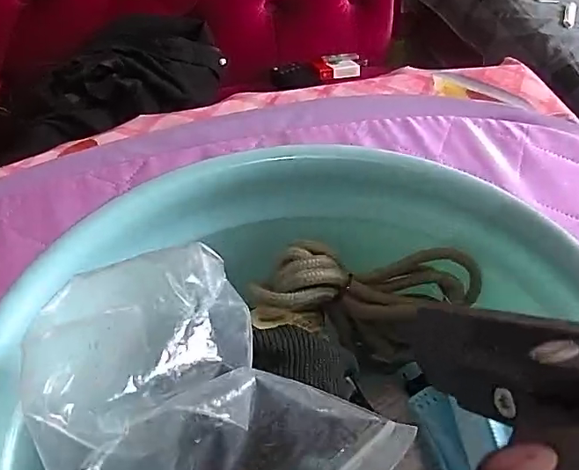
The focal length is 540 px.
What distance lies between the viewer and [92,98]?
783mm

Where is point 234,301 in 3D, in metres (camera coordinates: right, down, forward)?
(-0.016, 0.019, 0.155)

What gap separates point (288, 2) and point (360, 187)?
2.932 ft

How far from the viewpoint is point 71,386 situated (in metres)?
0.126

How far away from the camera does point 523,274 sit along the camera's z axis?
0.215 m

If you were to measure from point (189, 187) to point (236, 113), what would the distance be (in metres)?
0.199

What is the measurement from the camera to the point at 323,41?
1073 millimetres

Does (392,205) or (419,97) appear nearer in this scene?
(392,205)

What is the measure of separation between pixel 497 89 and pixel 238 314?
41.3cm

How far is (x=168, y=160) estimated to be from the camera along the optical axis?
13.92 inches

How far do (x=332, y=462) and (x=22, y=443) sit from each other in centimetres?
11.2

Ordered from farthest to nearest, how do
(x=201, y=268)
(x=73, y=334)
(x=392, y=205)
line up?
(x=392, y=205), (x=201, y=268), (x=73, y=334)

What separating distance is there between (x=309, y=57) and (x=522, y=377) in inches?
42.60

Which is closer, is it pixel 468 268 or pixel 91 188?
pixel 468 268

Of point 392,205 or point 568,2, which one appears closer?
point 392,205

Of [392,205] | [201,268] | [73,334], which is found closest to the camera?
[73,334]

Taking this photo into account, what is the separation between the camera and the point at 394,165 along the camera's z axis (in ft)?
0.747

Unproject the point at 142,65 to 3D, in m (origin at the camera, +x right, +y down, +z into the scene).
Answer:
(-0.222, -0.274, 0.804)

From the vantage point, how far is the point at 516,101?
1.509 feet

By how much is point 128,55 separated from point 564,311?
2.527ft

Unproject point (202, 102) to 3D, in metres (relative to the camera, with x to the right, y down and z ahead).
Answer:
(-0.135, -0.217, 0.851)

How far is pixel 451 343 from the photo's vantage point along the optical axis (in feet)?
0.315

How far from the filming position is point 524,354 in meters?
0.079
